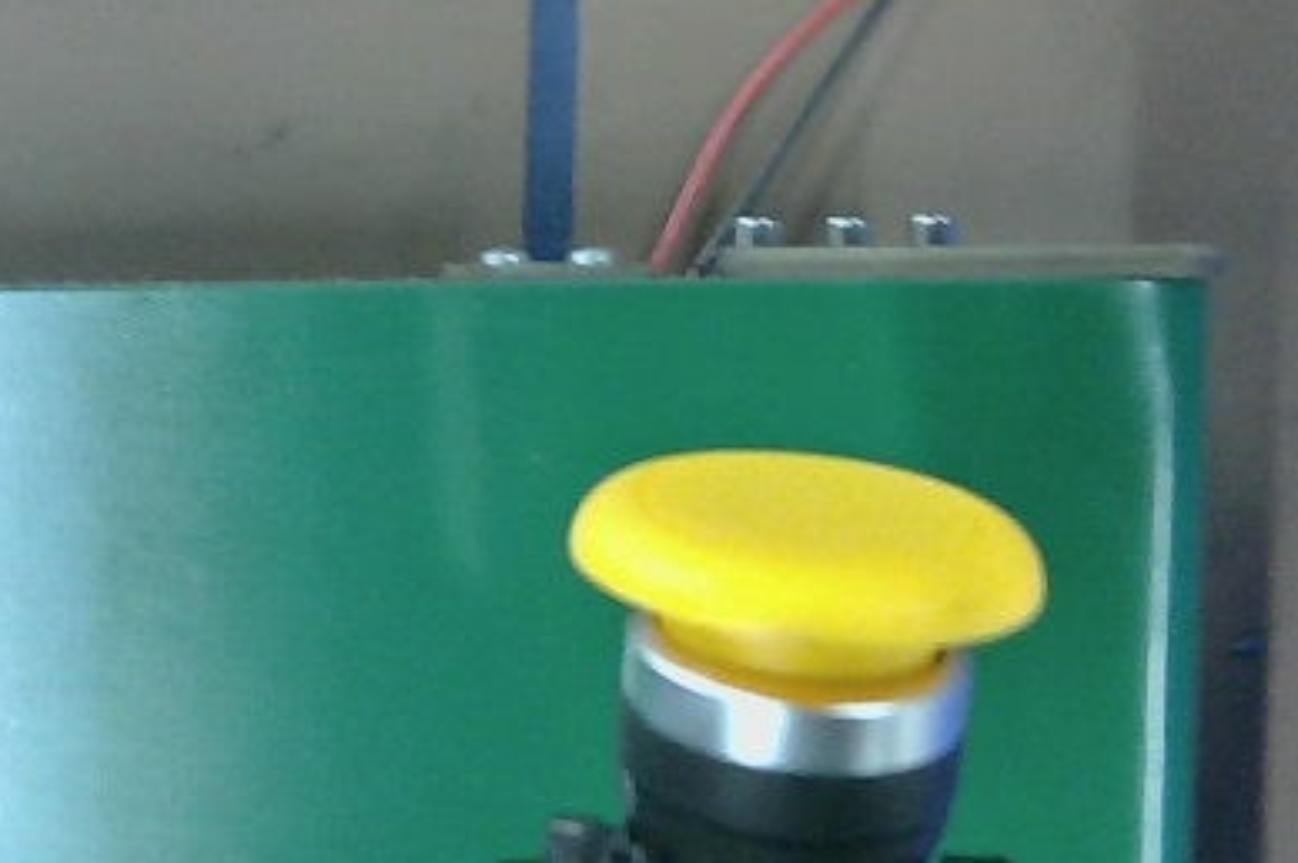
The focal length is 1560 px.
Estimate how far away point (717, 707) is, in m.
0.14
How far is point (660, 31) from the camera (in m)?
0.32
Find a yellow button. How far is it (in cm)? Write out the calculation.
Location: (814, 577)
Endpoints: (569, 541), (1039, 609)
Size in pixels = sqrt((1039 - 569)^2 + (609 - 541)^2) = 475 px
True size: about 4.5 cm
Distance from the camera = focal length * true size / size in pixels = 1560 * 4.5 / 475 = 14.8 cm
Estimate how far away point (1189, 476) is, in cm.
25.4
